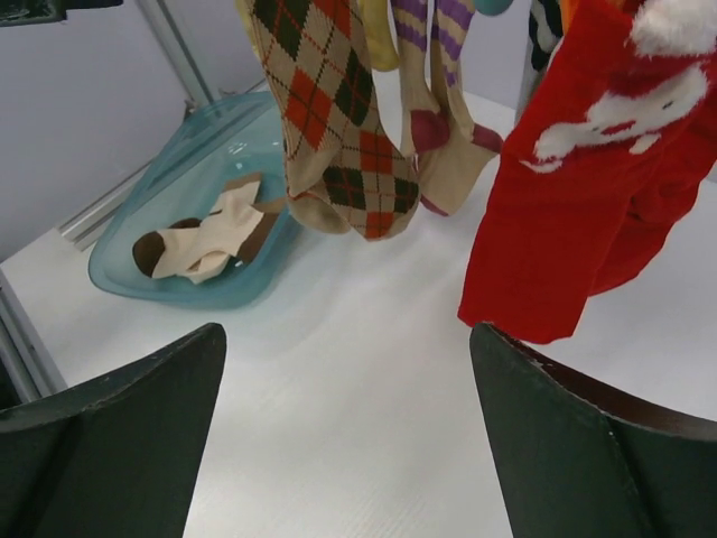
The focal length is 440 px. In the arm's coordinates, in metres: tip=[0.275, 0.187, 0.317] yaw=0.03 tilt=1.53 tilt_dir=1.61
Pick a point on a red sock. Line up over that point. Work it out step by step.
Red sock: pixel (623, 89)
Spot straight below the gripper: (404, 500)
Error right in the image ≈ 0.096 m
Error up in the image ≈ 0.056 m
Image right, in the arm's axes = (cos(yaw), sin(yaw)) = (cos(0.03), sin(0.03)) = (1.000, 0.030)
Image up, in the arm's axes = (-sin(yaw), cos(yaw)) = (-0.030, 1.000)
Move = error right · image right + error up · image up = 0.096 · (1.000, 0.030) + 0.056 · (-0.030, 1.000) = (0.094, 0.059) m
Goal = tip + move = (0.275, 0.187) + (0.094, 0.059) = (0.369, 0.246) m
Length of the move = √(0.094² + 0.059²) = 0.111 m
Already lined up (within 0.02 m)? 0.111 ≥ 0.02, so no
